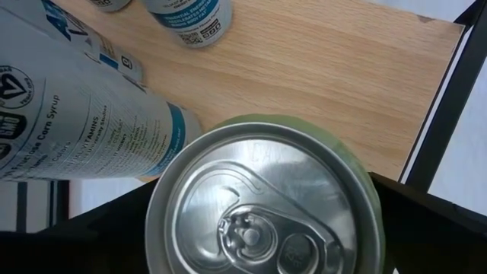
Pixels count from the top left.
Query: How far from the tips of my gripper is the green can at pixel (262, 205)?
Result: 4.2 centimetres
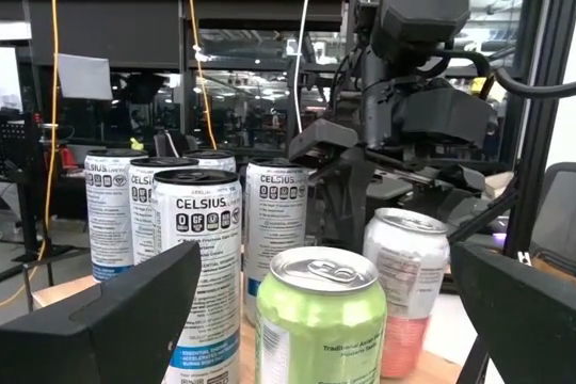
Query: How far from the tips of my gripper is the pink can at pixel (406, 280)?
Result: 15.4 centimetres
